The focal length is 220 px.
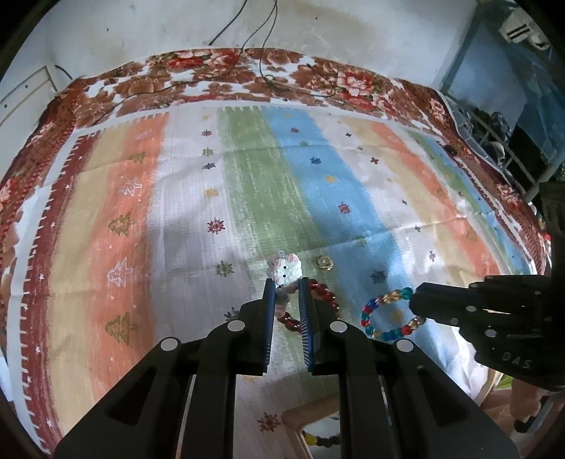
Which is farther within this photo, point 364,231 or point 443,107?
point 443,107

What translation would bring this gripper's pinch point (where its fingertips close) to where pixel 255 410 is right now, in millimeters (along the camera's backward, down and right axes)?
(-24, 134, -29)

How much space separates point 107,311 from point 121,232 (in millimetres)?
105

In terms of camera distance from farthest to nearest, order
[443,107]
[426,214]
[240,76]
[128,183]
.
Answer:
[443,107] → [240,76] → [426,214] → [128,183]

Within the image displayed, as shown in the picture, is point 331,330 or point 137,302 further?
point 137,302

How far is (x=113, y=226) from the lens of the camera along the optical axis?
225 mm

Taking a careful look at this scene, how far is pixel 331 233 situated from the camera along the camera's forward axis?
29.5 cm

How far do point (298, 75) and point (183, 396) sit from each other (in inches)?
34.38

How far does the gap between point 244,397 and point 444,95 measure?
162.6cm

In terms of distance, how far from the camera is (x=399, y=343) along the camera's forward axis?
65mm

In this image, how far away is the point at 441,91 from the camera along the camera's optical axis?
35.24 inches

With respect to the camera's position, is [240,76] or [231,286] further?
[240,76]

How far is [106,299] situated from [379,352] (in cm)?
26.4

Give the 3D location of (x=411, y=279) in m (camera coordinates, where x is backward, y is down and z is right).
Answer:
(-0.278, 0.067, 0.185)

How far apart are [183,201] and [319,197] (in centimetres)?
20.1

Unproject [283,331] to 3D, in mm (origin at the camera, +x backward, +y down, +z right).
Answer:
(-211, 102, -3)

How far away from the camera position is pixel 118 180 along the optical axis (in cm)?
26.8

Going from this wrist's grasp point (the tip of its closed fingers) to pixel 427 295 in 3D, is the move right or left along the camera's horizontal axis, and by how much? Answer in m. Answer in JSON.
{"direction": "right", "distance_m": 0.100}

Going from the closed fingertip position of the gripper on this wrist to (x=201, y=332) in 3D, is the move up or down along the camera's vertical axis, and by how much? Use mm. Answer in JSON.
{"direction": "down", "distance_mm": 64}

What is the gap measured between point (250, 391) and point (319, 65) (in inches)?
38.36

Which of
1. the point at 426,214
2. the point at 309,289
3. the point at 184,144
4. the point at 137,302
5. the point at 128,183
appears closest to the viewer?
the point at 309,289

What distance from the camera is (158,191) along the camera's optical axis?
0.894ft

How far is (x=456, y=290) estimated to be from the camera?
0.382 ft

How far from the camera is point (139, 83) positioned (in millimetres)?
447

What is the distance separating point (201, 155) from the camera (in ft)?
1.095

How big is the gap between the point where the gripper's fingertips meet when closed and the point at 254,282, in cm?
11.2

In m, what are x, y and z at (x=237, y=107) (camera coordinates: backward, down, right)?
(-0.451, -0.303, -0.116)
